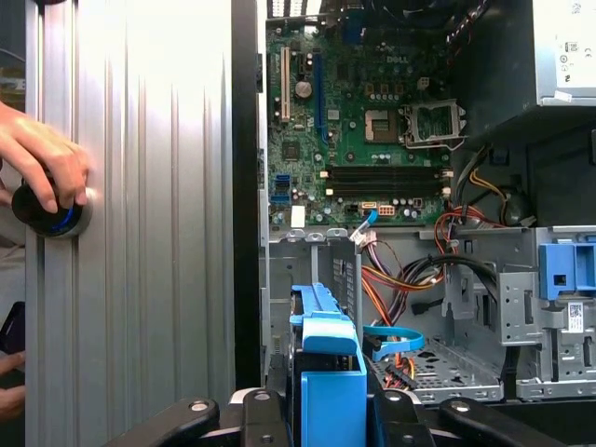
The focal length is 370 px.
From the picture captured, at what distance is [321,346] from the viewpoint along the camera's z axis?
0.117 meters

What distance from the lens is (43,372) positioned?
428mm

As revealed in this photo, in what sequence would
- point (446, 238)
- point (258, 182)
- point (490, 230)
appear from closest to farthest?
1. point (258, 182)
2. point (490, 230)
3. point (446, 238)

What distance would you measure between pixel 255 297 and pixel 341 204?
200mm

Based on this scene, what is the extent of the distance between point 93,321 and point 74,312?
0.026 meters

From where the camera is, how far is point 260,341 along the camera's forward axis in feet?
0.905

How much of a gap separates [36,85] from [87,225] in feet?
0.597

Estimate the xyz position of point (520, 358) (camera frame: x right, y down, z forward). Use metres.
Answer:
(0.193, 0.113, 0.317)

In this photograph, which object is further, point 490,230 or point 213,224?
point 213,224

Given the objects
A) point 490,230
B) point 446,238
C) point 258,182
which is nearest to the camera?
point 258,182

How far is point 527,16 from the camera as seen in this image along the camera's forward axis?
0.322m

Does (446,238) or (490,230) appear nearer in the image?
(490,230)

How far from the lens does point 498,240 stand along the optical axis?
0.356m

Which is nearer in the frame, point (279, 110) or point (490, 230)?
point (490, 230)

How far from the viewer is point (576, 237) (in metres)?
0.306

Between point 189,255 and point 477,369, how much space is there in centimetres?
33.1

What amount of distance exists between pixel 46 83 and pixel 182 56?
16.6cm

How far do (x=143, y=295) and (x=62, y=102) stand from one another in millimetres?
254

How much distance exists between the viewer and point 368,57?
1.467ft

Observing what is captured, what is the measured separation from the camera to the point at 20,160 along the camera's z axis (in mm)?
363

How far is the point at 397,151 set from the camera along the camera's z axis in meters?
0.448

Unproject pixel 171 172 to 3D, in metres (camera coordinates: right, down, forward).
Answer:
(-0.154, -0.068, 0.448)

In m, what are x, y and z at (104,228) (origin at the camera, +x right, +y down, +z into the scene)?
(-0.232, 0.000, 0.440)
